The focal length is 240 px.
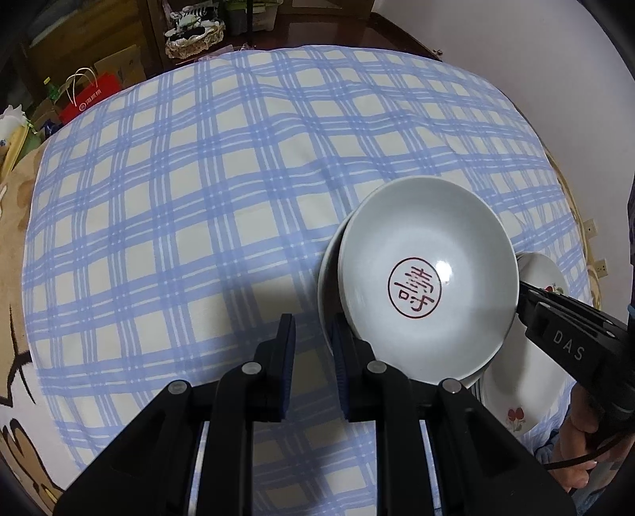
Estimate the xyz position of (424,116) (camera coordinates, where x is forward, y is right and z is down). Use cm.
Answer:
(23.6, 13.3, -17.2)

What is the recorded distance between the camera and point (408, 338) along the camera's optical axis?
0.485 ft

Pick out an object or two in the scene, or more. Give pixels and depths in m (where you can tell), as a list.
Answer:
- red bag (89, 97)
- blue checked cloth (198, 198): 0.174 m
- red seal (429, 278): 0.159 m
- wicker basket (195, 35)

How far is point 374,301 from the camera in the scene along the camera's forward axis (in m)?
0.15

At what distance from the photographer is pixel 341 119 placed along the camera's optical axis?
214mm

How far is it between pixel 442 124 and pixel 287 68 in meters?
0.20

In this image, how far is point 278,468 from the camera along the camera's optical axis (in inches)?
5.14

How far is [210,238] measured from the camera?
0.17 metres

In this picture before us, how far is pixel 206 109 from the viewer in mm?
196

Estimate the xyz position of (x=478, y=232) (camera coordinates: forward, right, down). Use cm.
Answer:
(14.4, 11.6, -1.9)

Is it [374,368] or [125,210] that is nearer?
[374,368]

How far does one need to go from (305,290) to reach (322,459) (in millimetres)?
131

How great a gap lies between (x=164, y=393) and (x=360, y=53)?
15.95 inches

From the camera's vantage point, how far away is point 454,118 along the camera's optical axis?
0.24 meters

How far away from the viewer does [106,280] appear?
147 mm

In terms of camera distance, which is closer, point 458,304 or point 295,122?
point 458,304

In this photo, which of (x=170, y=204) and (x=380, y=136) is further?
(x=380, y=136)

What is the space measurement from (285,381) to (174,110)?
27.0cm
